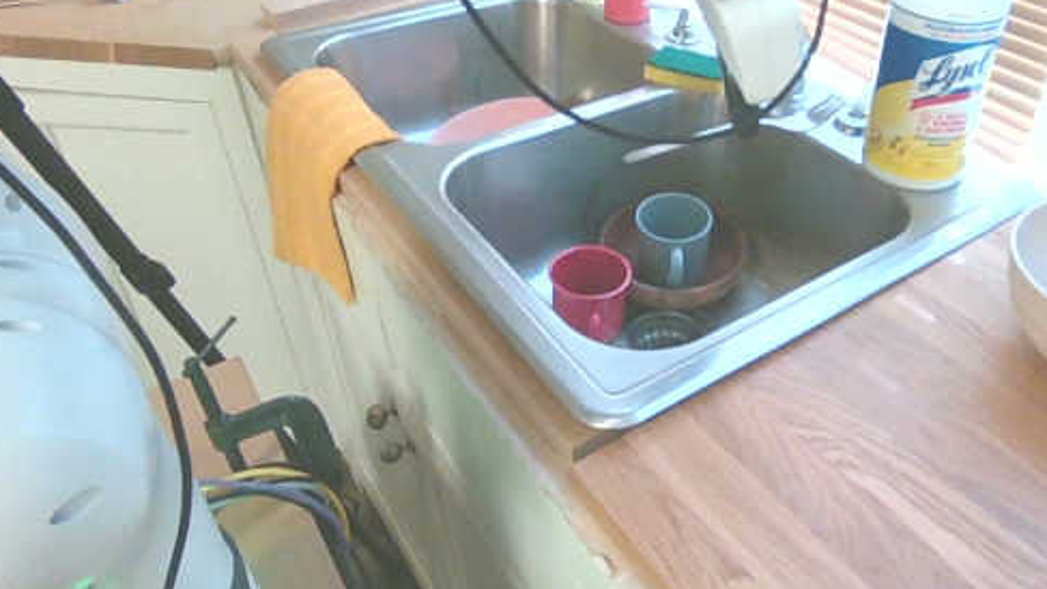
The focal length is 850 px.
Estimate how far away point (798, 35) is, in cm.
54.0
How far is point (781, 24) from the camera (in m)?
0.534
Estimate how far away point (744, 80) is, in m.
0.556
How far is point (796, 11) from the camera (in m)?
0.532
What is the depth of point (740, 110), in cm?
67.8
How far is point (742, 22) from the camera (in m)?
0.531
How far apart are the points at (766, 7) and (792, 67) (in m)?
0.046
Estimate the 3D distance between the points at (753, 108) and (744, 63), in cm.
13.8
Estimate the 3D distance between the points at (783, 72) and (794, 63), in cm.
0.9
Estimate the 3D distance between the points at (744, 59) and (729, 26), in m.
0.023
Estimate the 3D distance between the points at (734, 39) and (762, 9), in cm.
2.5
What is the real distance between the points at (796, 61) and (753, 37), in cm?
3.6
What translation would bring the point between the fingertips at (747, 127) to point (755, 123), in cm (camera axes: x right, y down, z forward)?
0.5, -0.2, -1.3
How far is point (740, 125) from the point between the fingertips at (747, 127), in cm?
1.7
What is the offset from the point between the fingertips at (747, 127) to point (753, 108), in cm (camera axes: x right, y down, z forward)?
0.1, -1.2, -2.8
